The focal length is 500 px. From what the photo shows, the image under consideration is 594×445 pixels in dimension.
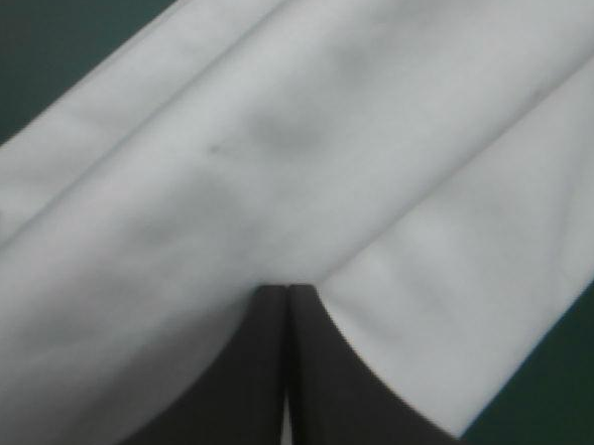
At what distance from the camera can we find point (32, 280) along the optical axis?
107 mm

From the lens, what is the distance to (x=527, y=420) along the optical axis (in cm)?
16.1

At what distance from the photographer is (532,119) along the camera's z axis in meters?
0.151

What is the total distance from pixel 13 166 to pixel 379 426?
9.4 cm

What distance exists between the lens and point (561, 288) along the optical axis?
158 mm

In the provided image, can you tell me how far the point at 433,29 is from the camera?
0.431 ft

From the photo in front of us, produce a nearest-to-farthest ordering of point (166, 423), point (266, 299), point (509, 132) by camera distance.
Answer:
point (166, 423) < point (266, 299) < point (509, 132)

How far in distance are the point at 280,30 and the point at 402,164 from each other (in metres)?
0.046

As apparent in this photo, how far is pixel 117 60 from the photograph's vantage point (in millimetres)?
114

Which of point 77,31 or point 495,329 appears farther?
point 495,329

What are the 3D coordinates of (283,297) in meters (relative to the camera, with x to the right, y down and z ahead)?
(-0.003, 0.016, 0.110)

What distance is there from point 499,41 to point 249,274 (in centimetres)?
9.1

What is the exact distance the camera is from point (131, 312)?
114 mm

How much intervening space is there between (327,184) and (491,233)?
5.6 centimetres

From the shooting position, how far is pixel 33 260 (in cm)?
10.7

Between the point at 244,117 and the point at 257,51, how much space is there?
0.017 metres

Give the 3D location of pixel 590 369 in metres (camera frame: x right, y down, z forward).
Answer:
(0.095, 0.047, 0.168)

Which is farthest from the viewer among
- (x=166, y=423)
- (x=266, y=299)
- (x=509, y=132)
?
(x=509, y=132)

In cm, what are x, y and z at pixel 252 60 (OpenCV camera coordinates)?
(-1.1, -3.9, 11.8)

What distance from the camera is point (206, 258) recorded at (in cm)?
11.9

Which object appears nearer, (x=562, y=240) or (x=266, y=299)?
(x=266, y=299)

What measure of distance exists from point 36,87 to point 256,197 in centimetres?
5.5

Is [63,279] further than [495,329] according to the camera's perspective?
No
